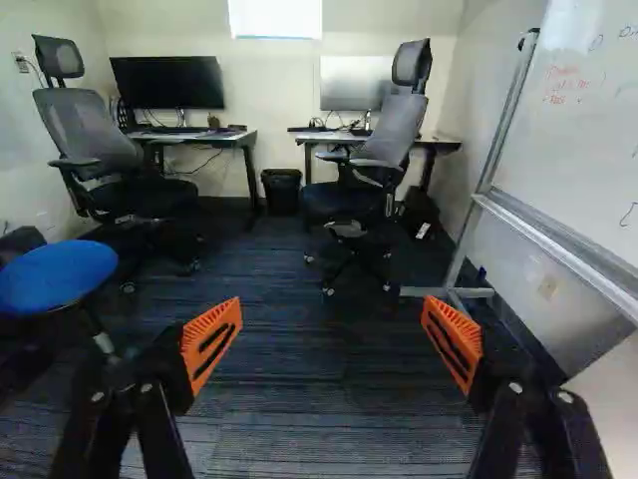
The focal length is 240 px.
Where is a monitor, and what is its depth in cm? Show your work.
Pixel: (152, 82)
Edge pixels: (117, 82), (221, 82)
Apparent size = 221 - 117 = 104 px
Actual size ≈ 80.5 cm
Distance from the camera = focal length × actual size / apparent size = 240 × 80.5 / 104 = 185.8 cm
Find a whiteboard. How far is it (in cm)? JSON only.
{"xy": [568, 164], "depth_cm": 66.2}
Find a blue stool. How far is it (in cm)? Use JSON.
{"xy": [87, 261], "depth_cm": 72.6}
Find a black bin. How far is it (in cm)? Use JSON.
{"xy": [282, 182], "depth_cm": 219.9}
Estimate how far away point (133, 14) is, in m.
1.719
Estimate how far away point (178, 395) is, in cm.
11.3
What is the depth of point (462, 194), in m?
1.768
